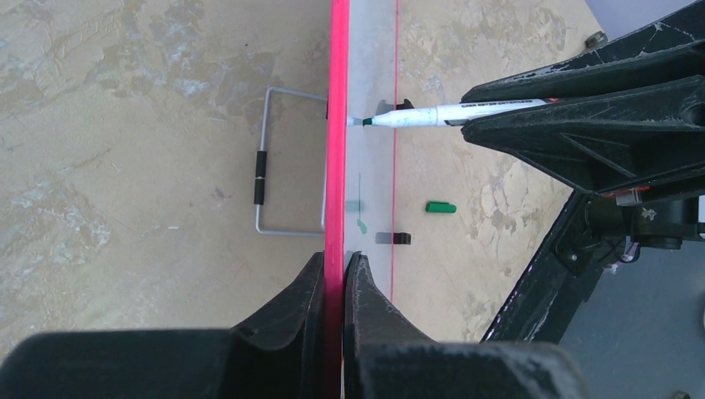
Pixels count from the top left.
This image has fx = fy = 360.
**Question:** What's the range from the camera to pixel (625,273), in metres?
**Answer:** Around 0.587 m.

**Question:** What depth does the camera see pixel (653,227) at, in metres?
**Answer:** Roughly 0.442 m from the viewpoint.

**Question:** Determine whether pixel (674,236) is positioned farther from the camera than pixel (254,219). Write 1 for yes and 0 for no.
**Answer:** 1

